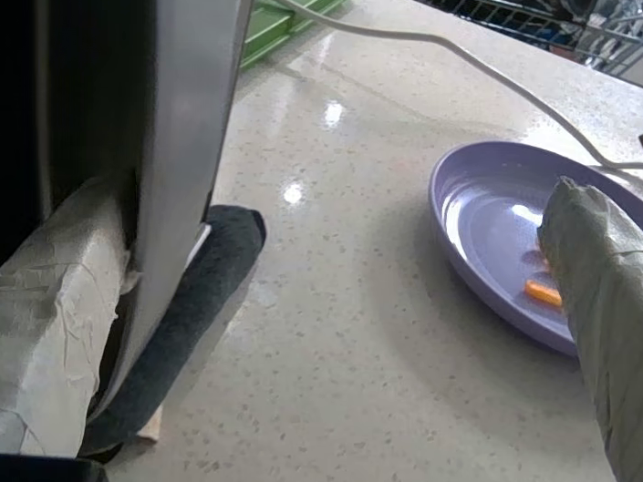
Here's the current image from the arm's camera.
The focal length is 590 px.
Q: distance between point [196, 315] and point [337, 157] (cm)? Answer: Roughly 19.2 centimeters.
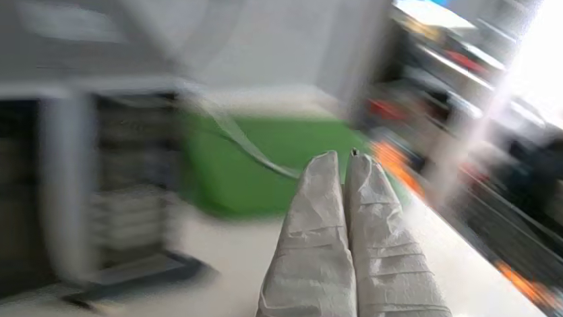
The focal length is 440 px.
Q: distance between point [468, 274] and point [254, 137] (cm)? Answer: Roughly 45.4 centimeters.
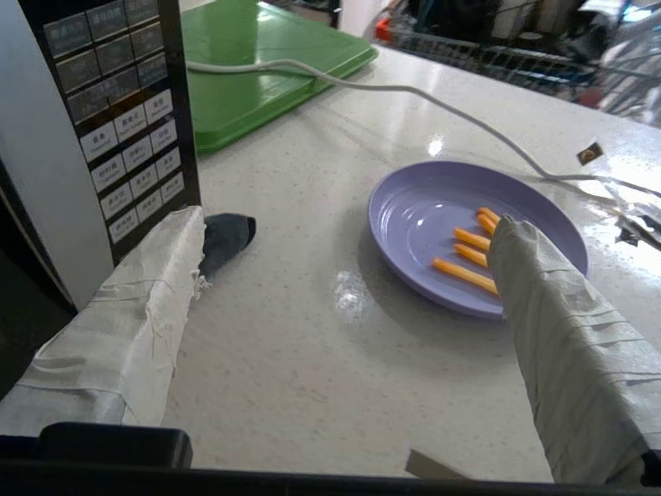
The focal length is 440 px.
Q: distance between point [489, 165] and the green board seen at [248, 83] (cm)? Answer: Roughly 30.5 centimeters.
